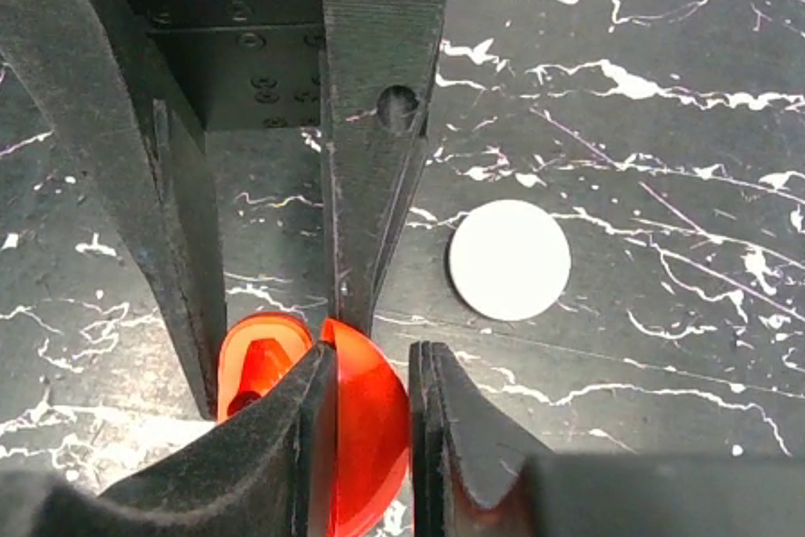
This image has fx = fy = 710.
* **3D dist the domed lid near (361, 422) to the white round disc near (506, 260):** 6.5 in
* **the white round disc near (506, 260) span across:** 2.0 in
